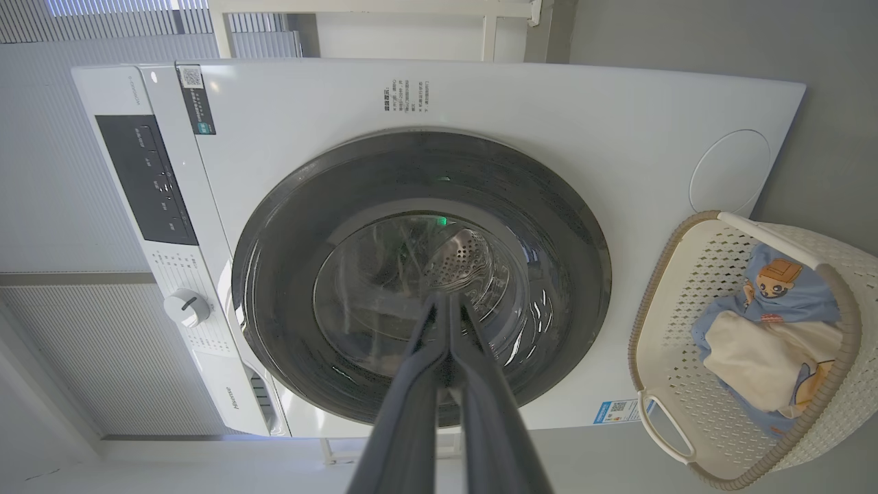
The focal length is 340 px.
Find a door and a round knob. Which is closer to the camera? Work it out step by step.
Door: pixel (274, 274), depth ≈ 38.5 cm
Round knob: pixel (186, 307), depth ≈ 42.9 cm
Comparison: 38.5 < 42.9
Closer to the camera: door
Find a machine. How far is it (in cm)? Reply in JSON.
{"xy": [627, 247], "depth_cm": 43.6}
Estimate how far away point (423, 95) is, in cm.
33.4
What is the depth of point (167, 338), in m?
1.394
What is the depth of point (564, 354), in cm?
46.8
